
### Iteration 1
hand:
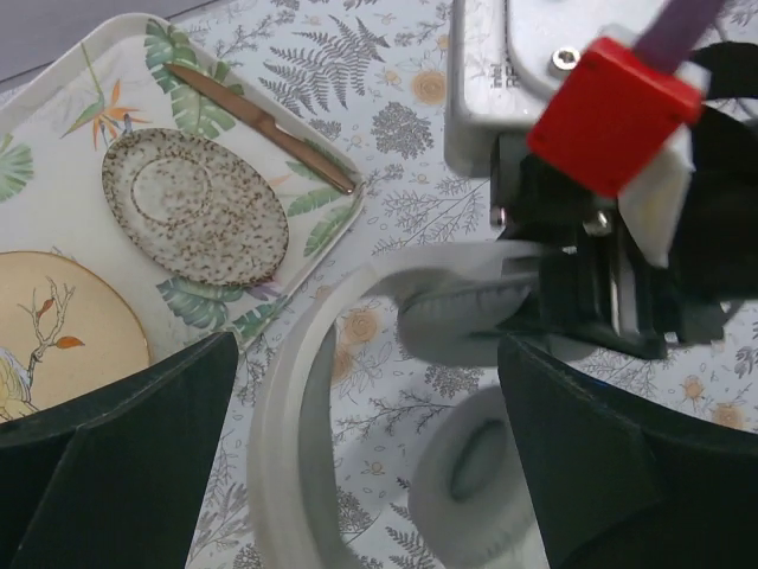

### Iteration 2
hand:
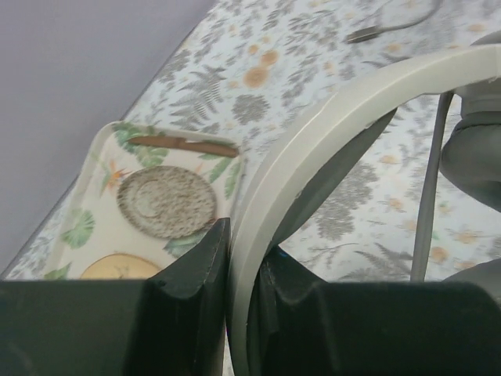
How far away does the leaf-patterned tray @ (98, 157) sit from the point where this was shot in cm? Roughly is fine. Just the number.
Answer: 58
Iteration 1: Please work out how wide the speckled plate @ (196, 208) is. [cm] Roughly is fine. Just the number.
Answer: 12
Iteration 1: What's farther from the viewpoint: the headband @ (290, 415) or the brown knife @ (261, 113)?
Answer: brown knife
